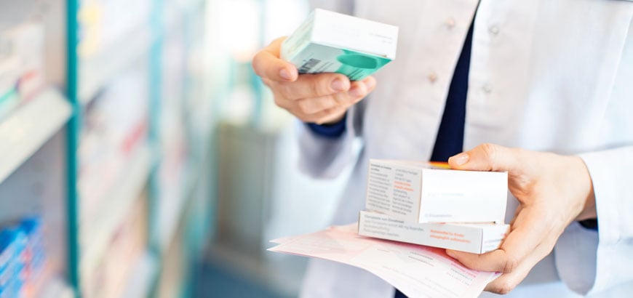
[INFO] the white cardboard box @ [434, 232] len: 125 mm
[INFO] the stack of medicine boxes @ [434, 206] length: 120 mm
